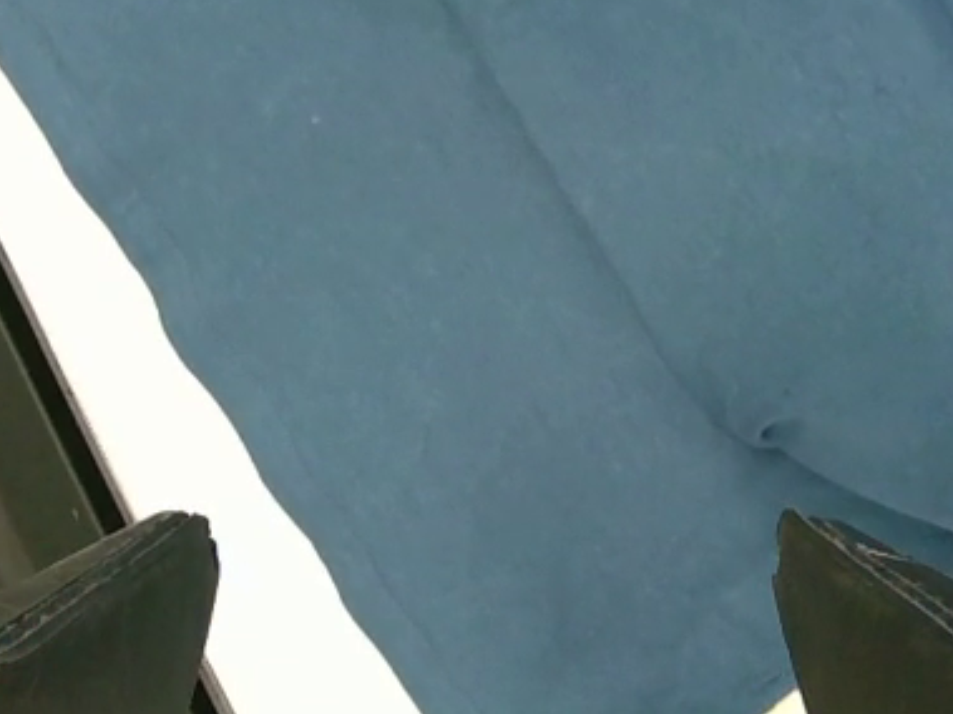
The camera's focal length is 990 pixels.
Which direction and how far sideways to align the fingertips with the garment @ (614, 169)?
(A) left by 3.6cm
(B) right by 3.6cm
B
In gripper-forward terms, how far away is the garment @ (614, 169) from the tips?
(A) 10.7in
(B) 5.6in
B
